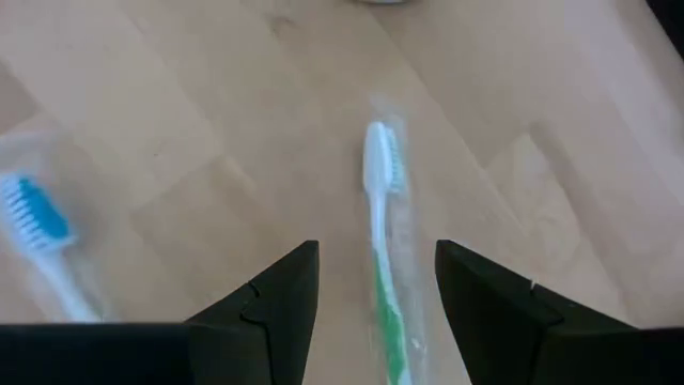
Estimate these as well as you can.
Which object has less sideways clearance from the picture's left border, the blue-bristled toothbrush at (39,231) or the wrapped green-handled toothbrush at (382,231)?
the blue-bristled toothbrush
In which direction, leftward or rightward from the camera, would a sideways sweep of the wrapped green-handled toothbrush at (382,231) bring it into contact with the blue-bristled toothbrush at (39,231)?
leftward
